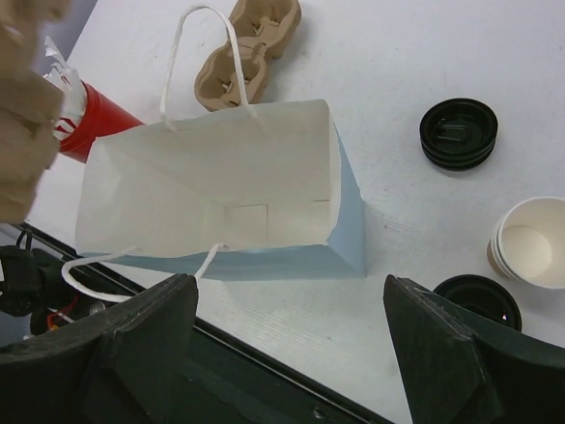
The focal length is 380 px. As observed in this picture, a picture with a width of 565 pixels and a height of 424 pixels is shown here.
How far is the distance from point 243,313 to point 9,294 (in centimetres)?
31.9

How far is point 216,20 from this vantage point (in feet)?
2.20

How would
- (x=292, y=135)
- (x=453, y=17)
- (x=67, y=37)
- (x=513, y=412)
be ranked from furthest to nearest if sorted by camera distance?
(x=67, y=37), (x=453, y=17), (x=292, y=135), (x=513, y=412)

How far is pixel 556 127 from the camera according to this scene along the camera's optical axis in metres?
0.47

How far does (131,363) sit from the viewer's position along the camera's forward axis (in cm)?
8.8

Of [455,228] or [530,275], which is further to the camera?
[455,228]

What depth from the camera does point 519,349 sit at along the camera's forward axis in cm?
6.9

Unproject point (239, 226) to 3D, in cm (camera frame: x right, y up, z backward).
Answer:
(-6.5, -2.2, -57.4)

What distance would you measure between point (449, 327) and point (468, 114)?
1.538 ft

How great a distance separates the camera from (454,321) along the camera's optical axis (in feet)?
0.29

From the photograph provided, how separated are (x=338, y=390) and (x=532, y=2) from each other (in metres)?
0.59

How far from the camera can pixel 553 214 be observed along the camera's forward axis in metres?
0.38

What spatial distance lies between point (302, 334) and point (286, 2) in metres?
0.48

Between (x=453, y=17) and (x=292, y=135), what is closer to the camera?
(x=292, y=135)

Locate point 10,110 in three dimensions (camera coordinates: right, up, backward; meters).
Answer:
(-0.127, 0.047, -0.178)

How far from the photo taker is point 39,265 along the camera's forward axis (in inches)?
23.17

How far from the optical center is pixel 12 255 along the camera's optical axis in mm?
533

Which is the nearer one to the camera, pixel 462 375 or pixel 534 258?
pixel 462 375

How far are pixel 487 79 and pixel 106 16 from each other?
0.71 metres

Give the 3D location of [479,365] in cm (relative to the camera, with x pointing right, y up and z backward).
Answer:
(3.7, -2.9, -7.1)

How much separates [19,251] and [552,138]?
2.425 feet

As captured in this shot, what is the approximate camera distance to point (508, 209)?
0.47 meters

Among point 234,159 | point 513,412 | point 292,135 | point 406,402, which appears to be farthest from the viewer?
point 406,402
